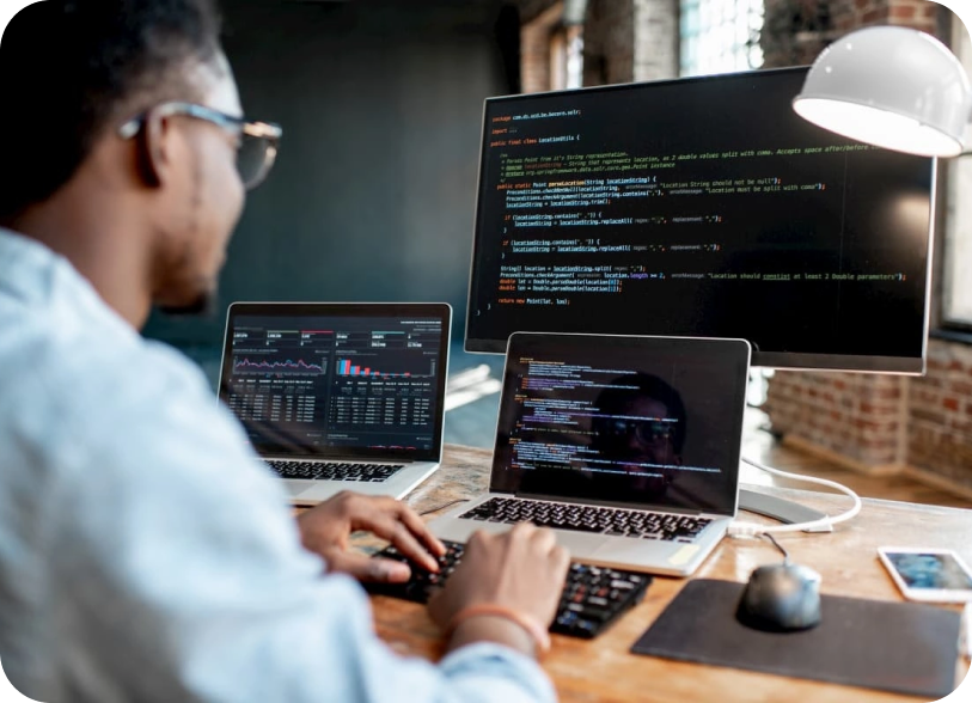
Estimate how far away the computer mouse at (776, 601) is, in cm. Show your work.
Edges: (741, 600), (821, 600)
Actual size ≈ 7.3 cm
Size in the image = 821 - 741 = 80 px
Focal length ≈ 930 px
Distance = focal length * actual size / size in the image = 930 * 7.3 / 80 = 84.9 cm
